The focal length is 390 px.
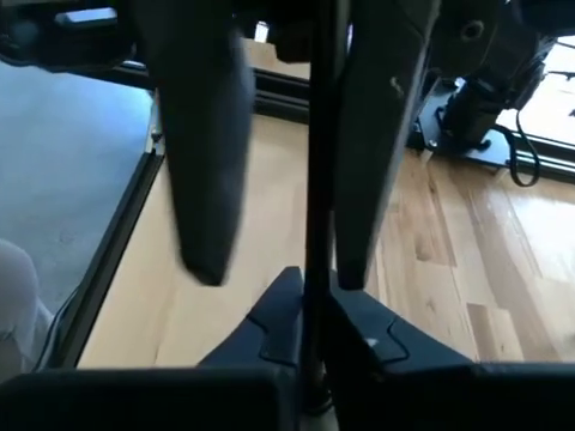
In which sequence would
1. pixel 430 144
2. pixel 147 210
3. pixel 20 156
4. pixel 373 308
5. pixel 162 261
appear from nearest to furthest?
pixel 373 308 → pixel 162 261 → pixel 147 210 → pixel 430 144 → pixel 20 156

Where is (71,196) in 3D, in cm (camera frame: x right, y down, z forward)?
(-76.1, -6.6, 133.6)

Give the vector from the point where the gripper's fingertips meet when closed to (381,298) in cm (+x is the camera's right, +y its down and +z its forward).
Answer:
(7.7, 5.7, 24.5)

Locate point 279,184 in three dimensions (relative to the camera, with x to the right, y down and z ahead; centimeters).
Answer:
(-0.9, -3.3, 41.8)

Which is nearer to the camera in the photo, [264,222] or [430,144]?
[264,222]

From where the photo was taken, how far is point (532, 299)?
392mm

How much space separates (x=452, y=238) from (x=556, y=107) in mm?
2770

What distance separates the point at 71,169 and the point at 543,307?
149.4cm

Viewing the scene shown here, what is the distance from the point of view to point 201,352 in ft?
0.95

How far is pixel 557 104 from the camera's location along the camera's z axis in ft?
8.50

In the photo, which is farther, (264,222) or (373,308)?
(264,222)

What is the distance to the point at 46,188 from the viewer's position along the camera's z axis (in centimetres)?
133.5

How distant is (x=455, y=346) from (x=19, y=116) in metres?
1.79

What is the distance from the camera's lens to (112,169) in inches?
57.13

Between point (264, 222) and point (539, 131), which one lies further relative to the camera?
point (539, 131)

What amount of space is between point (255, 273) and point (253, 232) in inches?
1.76

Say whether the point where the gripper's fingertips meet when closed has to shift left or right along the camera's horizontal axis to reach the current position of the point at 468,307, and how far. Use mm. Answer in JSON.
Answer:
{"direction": "right", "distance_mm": 164}

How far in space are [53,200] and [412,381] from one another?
151.2 cm

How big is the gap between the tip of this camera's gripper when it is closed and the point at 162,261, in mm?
248

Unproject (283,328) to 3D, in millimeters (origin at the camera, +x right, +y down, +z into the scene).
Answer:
(-1, 20, 69)

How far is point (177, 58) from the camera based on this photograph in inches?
2.50

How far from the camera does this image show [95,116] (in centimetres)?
161.3

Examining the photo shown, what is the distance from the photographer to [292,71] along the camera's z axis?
54.6 centimetres

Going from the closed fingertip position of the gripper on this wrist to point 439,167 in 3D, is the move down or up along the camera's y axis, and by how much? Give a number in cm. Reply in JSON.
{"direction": "up", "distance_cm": 8.0}

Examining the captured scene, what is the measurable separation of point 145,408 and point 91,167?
62.80 inches

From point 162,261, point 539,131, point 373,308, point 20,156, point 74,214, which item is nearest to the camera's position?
point 373,308

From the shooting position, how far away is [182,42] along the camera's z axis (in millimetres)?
64
